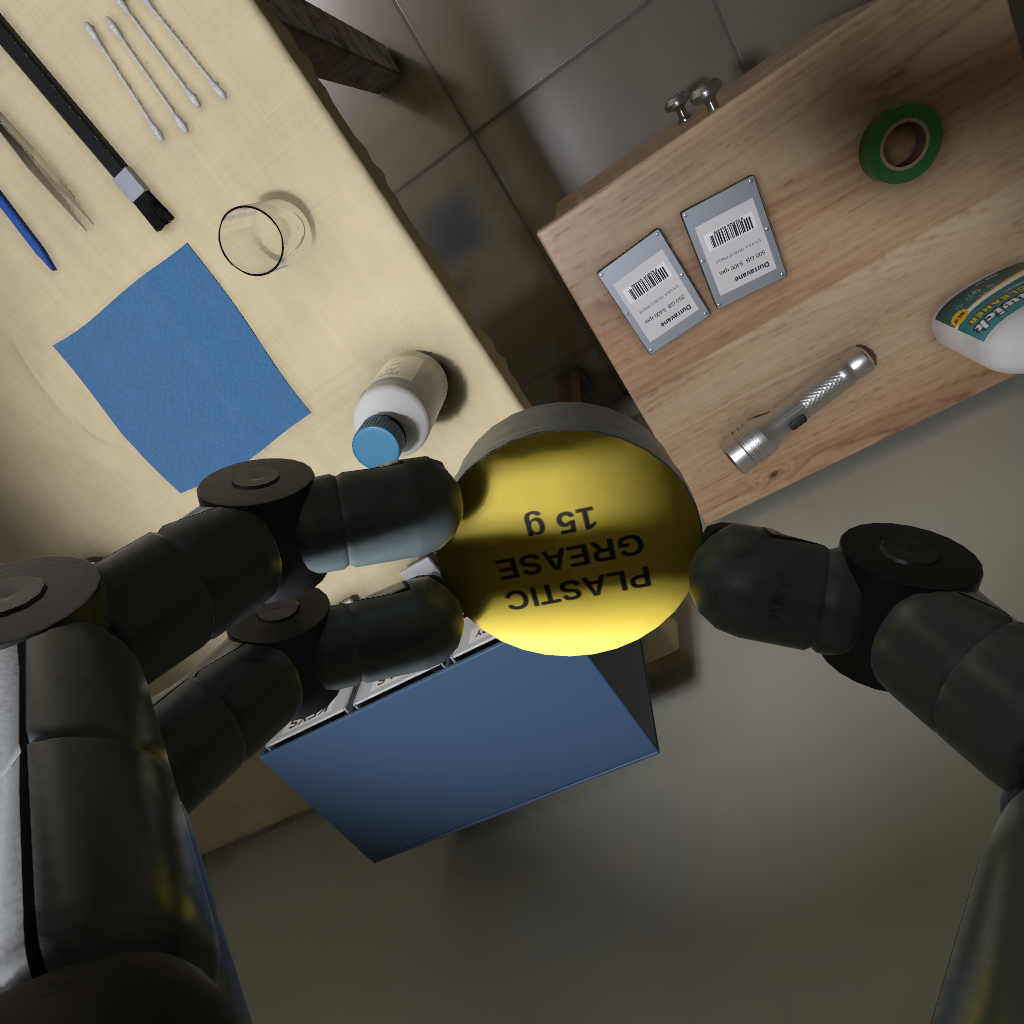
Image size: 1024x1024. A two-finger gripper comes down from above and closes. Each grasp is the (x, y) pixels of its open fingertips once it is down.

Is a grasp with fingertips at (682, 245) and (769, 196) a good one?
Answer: Yes

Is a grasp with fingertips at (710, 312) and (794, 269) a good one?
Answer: No

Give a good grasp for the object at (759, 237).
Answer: [[681, 246], [773, 203]]

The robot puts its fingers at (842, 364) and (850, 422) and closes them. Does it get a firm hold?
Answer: No

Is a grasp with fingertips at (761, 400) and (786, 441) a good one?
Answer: Yes

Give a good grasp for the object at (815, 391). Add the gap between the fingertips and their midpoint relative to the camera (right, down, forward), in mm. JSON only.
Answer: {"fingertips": [[785, 377], [790, 435]], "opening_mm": 66, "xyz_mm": [291, -110, 722]}

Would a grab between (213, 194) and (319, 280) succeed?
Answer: Yes

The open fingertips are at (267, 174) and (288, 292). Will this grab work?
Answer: Yes

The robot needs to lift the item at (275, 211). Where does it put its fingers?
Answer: [[247, 184], [288, 283]]

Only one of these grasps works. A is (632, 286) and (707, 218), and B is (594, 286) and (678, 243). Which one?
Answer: B

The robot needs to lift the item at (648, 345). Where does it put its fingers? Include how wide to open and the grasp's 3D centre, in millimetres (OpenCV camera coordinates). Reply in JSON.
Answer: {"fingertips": [[613, 315], [685, 252]], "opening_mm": 90, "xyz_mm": [135, -225, 679]}

